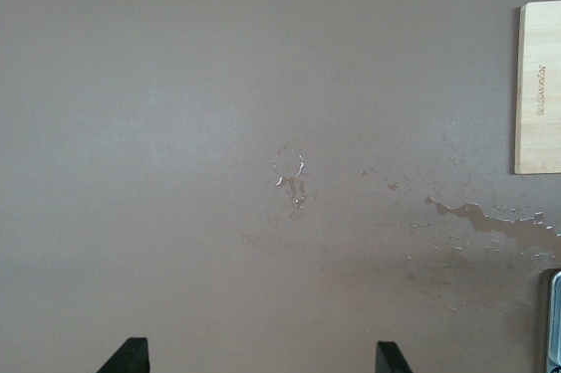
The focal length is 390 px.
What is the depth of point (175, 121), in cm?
58.9
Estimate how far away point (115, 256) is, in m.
0.619
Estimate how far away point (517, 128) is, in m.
0.567
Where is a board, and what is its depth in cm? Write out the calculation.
Position in the image: (559, 93)
Edges: (558, 1), (558, 172)
Span in the image = 172 − 1 = 171 px
Actual span ≈ 24.2 cm
Depth = focal length × actual span ÷ span in the image = 390 × 24.2 ÷ 171 = 55.2 cm
